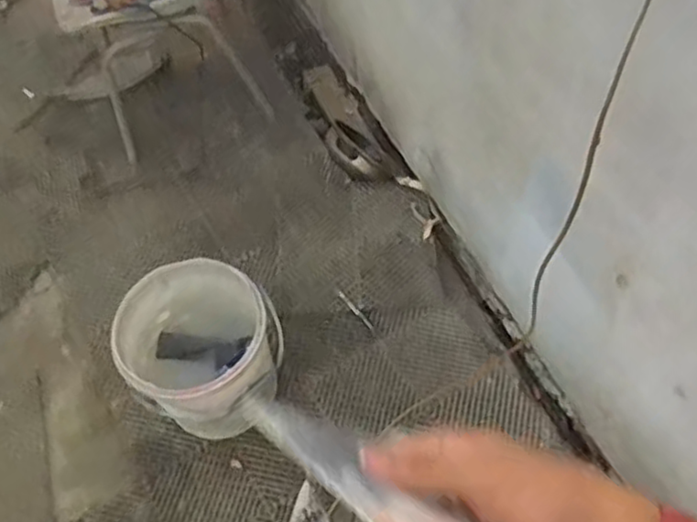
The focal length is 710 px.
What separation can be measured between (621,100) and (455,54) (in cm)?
51.6

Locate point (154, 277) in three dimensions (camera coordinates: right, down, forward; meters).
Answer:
(-0.404, 0.033, 1.490)

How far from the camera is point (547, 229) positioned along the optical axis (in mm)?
1344

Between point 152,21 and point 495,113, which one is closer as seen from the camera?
point 495,113

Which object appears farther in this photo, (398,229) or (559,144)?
(398,229)

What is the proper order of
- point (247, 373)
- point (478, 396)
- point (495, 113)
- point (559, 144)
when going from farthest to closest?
point (478, 396)
point (247, 373)
point (495, 113)
point (559, 144)

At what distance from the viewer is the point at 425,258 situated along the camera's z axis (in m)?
1.797

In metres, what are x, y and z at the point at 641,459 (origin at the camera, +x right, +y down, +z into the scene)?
(0.558, 0.377, 1.353)

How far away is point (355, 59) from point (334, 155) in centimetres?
29.0

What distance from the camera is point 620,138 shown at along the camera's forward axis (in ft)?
3.134

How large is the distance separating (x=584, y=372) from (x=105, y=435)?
1048 millimetres

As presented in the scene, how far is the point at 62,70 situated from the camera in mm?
2304

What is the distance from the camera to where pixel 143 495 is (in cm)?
154.3

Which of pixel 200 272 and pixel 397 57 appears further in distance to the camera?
pixel 397 57

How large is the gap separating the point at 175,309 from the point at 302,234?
0.458 m

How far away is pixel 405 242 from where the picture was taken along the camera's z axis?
1.807 m

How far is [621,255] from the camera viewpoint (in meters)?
1.092

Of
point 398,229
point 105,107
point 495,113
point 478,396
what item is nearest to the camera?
point 495,113

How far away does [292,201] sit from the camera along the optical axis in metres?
1.946

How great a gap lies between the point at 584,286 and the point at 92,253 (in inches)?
50.75

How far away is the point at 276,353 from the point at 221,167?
0.707 metres

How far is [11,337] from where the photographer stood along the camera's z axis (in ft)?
5.910

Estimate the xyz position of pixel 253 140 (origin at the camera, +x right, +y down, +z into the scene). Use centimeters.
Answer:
(-27.7, -35.1, 207.9)
